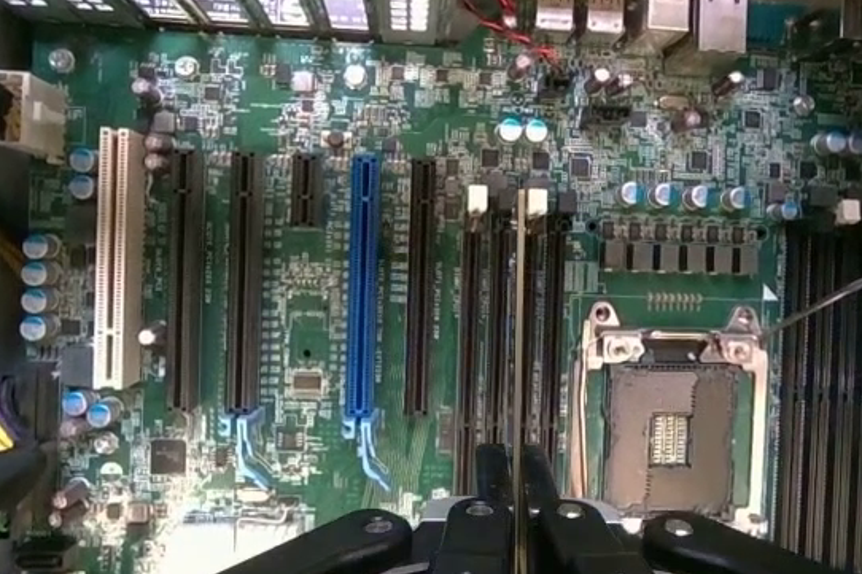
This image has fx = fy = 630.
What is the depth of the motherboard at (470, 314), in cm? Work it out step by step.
Actual size ≈ 27.0 cm
Opposite edges: (24, 329), (782, 304)
Size in the image = √((782 - 24)² + (329 - 304)²) = 758 px
Distance from the camera = focal length × actual size / size in the image = 630 × 27.0 / 758 = 22.4 cm
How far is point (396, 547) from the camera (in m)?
0.097
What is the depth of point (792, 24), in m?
0.231
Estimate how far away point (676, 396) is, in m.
0.234
